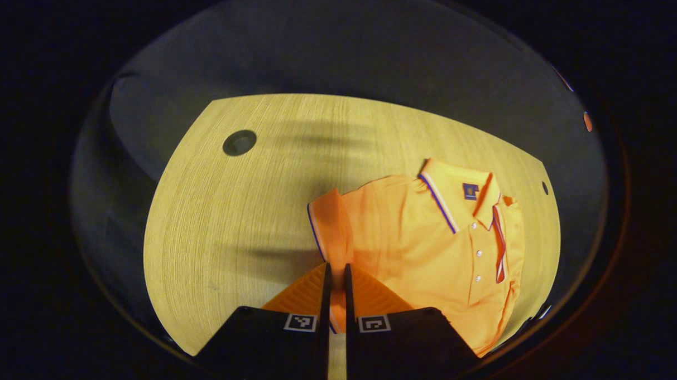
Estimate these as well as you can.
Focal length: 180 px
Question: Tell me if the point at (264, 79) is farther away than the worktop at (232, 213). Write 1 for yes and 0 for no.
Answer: 1

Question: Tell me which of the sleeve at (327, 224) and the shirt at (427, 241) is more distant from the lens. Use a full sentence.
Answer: Comparing how far the sleeve at (327, 224) and the shirt at (427, 241) are from the camera, the farther is the shirt.

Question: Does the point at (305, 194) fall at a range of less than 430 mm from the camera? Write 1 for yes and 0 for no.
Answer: 1

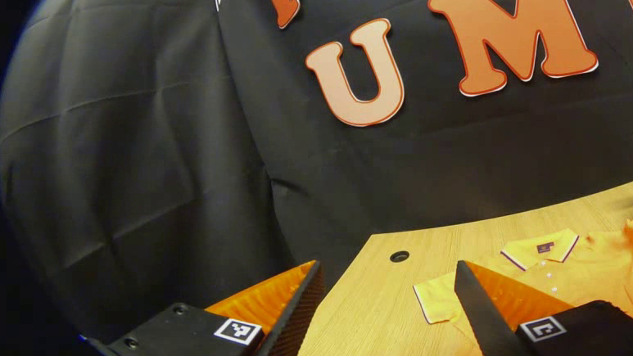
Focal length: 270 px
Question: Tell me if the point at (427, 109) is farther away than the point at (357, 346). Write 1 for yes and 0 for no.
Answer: 1

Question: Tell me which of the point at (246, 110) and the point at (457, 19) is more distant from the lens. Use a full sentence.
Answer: Comparing how far the point at (246, 110) and the point at (457, 19) are from the camera, the farther is the point at (246, 110).

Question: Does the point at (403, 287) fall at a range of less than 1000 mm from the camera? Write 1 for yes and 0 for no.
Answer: 1

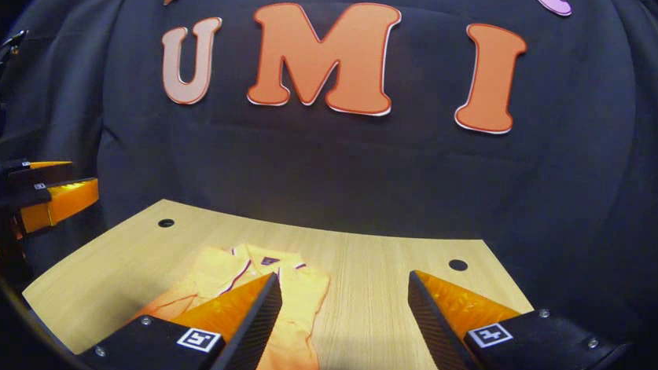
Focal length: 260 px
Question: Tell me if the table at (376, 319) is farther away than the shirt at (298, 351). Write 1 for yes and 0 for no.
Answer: 1

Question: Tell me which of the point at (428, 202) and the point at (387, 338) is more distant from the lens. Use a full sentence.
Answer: Comparing how far the point at (428, 202) and the point at (387, 338) are from the camera, the farther is the point at (428, 202).

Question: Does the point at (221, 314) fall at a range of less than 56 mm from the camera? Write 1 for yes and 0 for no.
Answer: 0

